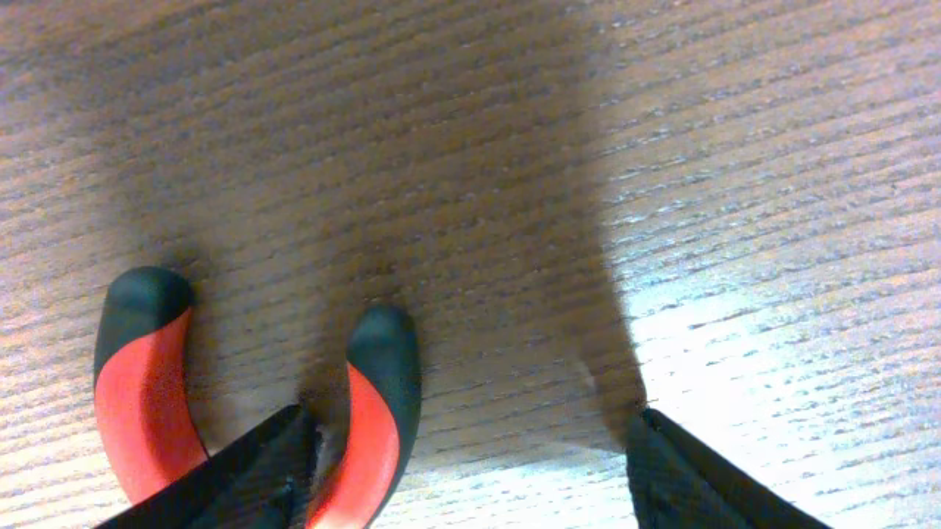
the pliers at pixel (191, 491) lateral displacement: 0.035 m to the left
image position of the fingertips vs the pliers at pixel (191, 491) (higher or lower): higher
